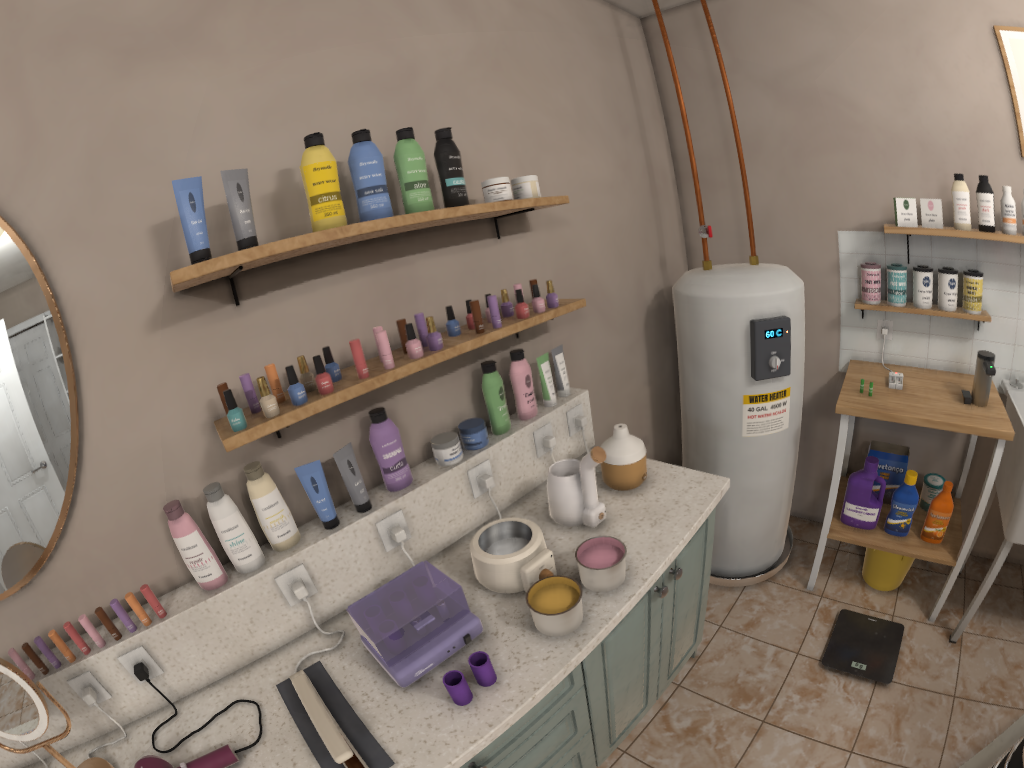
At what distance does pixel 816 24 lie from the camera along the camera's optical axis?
1.047 metres

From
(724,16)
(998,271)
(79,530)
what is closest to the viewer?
(79,530)

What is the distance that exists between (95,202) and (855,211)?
224.2cm

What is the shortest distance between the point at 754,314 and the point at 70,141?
5.917 feet

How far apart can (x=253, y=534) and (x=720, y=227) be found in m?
2.002

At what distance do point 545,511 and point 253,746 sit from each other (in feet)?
2.858

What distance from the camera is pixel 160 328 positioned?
646 mm

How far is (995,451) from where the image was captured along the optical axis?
0.794 metres

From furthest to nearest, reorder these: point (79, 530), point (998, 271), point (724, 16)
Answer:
point (724, 16) → point (998, 271) → point (79, 530)

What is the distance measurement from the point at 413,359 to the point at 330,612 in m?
0.585

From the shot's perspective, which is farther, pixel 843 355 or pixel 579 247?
pixel 843 355

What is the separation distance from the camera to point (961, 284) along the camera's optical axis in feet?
3.409

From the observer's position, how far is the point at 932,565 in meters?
1.257

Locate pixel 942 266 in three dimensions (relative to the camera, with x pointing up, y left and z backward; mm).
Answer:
(438, -1604, -1081)

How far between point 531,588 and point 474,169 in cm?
100.2

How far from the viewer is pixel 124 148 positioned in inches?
20.78

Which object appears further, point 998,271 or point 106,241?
point 998,271

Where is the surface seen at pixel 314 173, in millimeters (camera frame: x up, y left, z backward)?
(374, 351, -685)

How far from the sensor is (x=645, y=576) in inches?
32.58

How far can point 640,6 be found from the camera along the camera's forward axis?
4.659 ft

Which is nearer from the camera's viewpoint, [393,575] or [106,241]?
[106,241]

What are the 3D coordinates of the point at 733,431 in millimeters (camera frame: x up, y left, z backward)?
(-168, -782, -1447)

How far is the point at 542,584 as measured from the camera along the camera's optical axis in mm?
796
